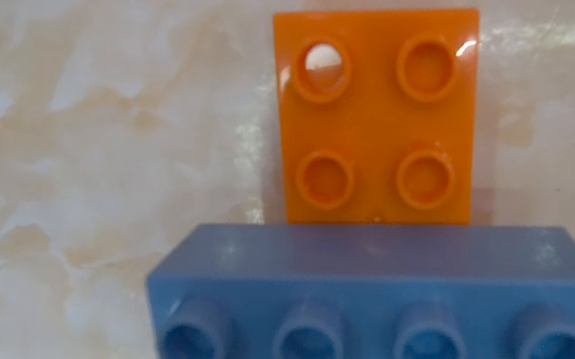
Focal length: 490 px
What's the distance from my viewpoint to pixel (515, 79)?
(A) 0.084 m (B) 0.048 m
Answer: A
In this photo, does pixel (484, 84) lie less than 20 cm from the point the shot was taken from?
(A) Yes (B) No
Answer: A
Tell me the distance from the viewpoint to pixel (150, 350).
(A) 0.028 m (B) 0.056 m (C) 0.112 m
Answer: C
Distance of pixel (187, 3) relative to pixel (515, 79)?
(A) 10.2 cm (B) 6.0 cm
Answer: B
